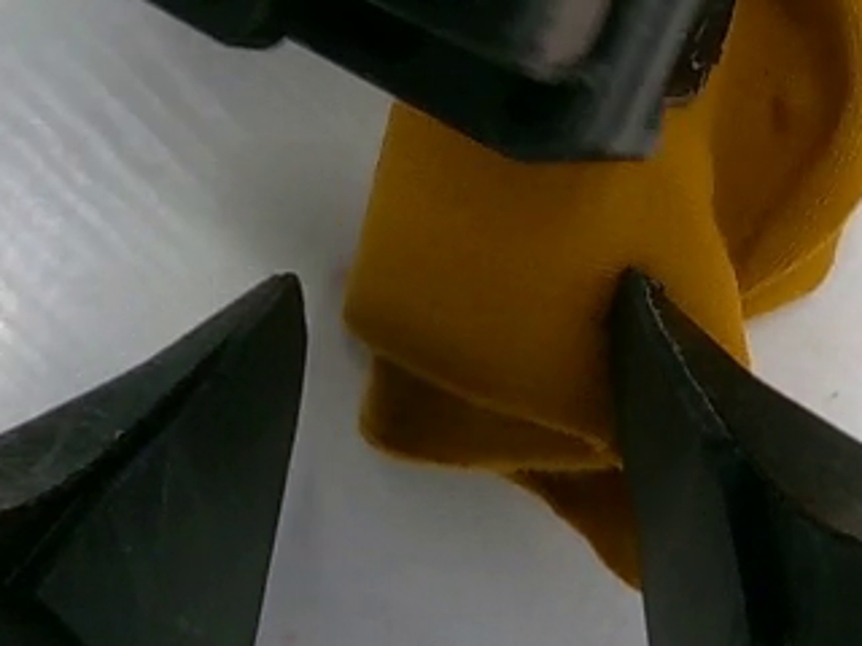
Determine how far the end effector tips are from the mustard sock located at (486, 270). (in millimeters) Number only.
11
